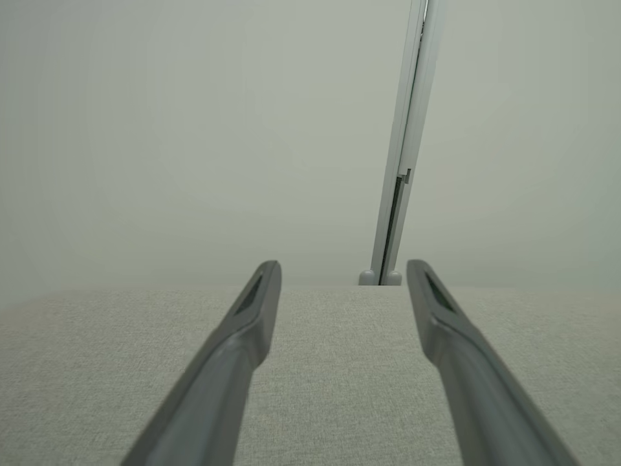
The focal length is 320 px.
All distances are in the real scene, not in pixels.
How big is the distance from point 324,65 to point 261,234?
0.376m

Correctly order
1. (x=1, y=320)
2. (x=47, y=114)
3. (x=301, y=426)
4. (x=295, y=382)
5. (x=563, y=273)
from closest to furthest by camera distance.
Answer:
(x=301, y=426), (x=295, y=382), (x=1, y=320), (x=47, y=114), (x=563, y=273)

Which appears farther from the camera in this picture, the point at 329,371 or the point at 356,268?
the point at 356,268

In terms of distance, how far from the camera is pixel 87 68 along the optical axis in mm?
609

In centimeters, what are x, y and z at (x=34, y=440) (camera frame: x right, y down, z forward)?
(-19.1, 14.3, 22.1)

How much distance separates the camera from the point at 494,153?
2.286 ft

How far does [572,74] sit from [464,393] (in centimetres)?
90.6

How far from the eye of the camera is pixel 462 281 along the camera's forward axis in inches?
31.32

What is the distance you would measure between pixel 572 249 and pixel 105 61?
1165 mm

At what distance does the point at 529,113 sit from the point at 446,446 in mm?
752

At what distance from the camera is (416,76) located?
64.6cm

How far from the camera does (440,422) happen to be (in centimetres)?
22.9

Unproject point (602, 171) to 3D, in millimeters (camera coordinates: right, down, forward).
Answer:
(755, -164, 714)

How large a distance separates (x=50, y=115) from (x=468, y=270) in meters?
0.967

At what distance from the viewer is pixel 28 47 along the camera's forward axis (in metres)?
0.590

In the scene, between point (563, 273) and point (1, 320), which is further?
point (563, 273)

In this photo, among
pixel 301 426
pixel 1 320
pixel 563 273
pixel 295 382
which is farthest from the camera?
pixel 563 273

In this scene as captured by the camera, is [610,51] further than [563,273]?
No

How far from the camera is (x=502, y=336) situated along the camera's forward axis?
1.113 ft

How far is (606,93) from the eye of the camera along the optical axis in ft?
2.156

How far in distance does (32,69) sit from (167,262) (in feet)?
1.382

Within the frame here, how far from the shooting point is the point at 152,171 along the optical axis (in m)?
0.676

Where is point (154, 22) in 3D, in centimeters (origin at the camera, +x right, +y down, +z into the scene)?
(-27.5, -37.2, 59.4)
